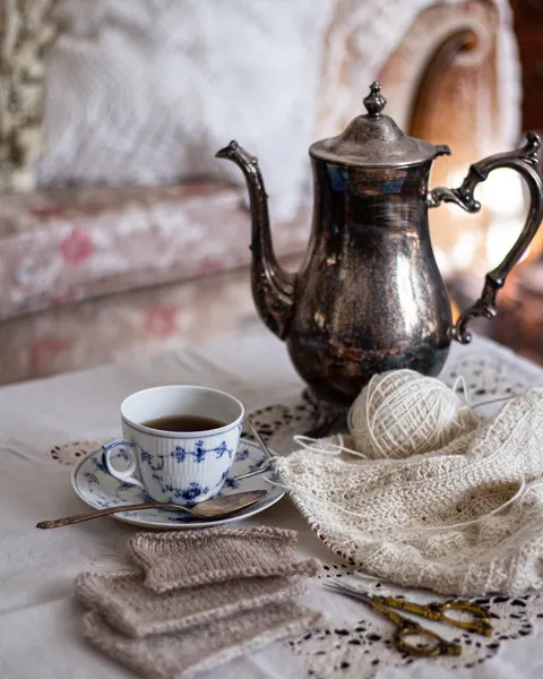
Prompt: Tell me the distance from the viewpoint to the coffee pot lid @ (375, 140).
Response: around 38.1 in

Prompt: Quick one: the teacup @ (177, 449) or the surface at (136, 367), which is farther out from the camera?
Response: the surface at (136, 367)

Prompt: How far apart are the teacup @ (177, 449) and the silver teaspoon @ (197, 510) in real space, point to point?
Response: around 1.7 in

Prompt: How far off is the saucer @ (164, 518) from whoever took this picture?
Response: around 34.6 in

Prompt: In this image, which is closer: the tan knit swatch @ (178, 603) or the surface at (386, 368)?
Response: the tan knit swatch @ (178, 603)

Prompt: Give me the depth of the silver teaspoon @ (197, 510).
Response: around 34.7 in

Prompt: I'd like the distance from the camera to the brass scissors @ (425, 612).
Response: around 31.3 in

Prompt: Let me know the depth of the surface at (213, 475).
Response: around 35.1 in

